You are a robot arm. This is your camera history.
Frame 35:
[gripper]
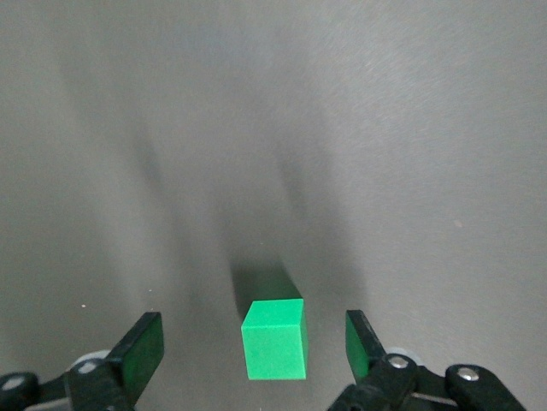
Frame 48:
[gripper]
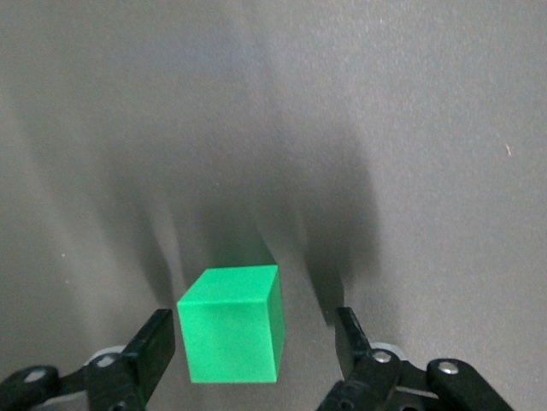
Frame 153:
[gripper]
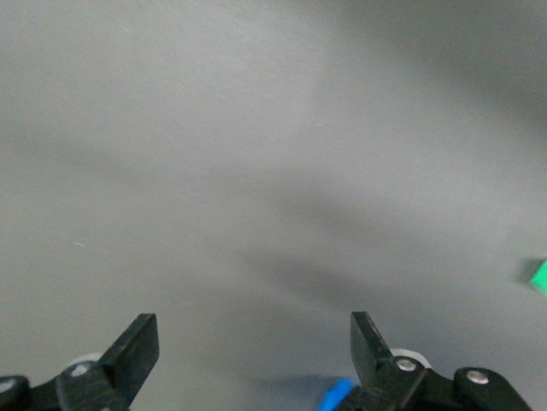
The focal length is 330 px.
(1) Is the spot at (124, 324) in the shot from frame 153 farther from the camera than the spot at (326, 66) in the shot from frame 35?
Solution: yes
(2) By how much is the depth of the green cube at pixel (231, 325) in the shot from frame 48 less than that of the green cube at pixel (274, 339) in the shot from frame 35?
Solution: 7 cm
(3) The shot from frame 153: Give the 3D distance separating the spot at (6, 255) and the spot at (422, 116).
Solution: 55 cm
